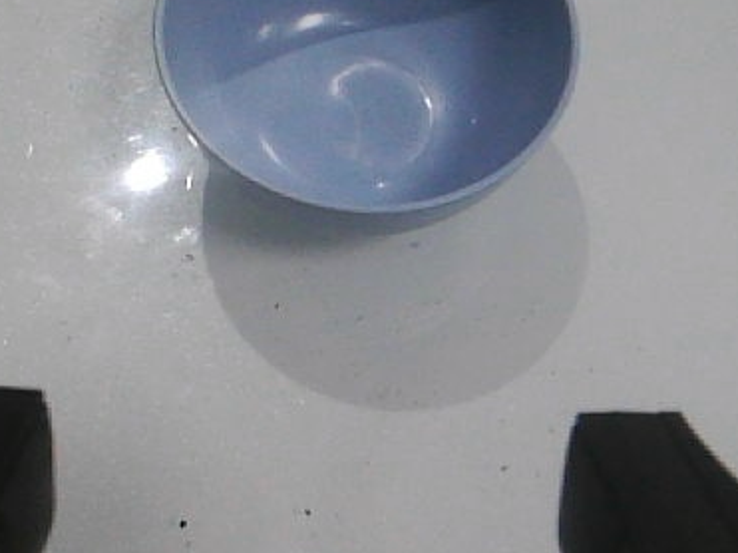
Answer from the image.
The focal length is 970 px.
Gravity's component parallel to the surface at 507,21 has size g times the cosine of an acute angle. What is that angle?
about 24 degrees
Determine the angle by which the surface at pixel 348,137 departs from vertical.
about 88 degrees
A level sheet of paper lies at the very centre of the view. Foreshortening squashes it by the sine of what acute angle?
about 65 degrees
